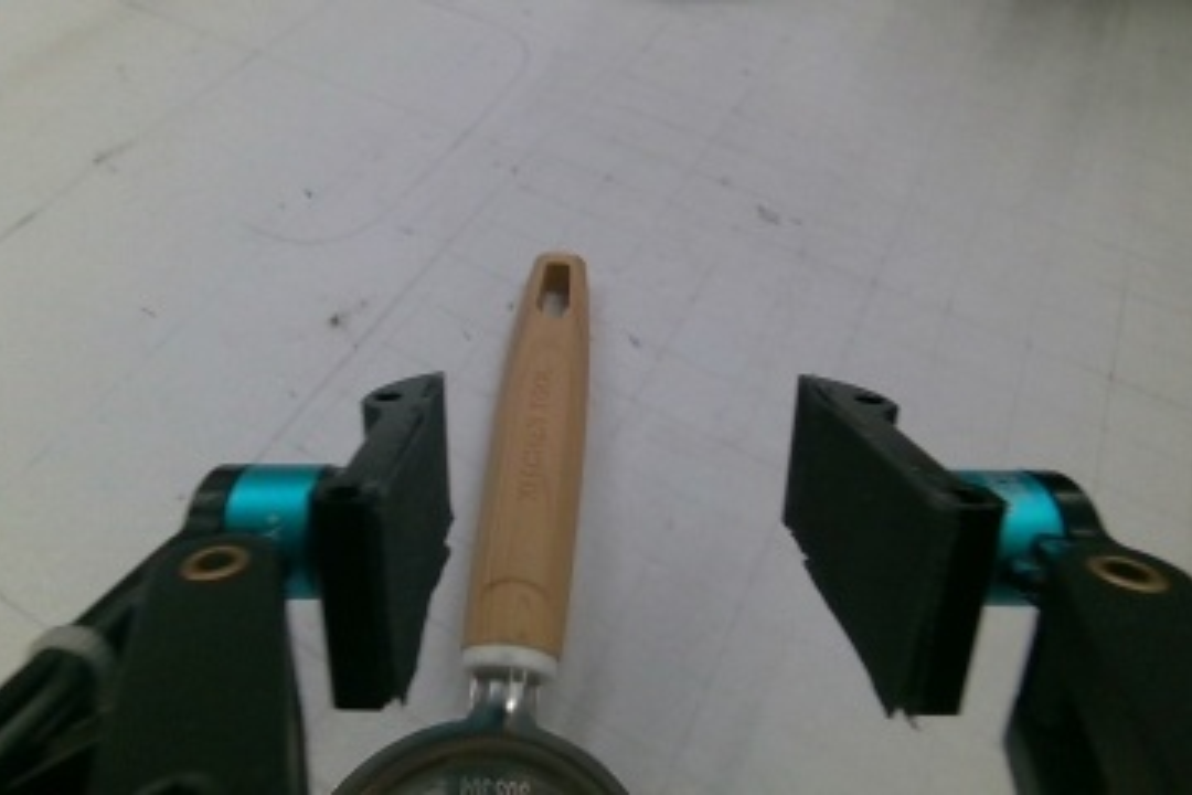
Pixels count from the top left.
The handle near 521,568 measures 1 in across.
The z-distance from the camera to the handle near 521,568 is 6 in.
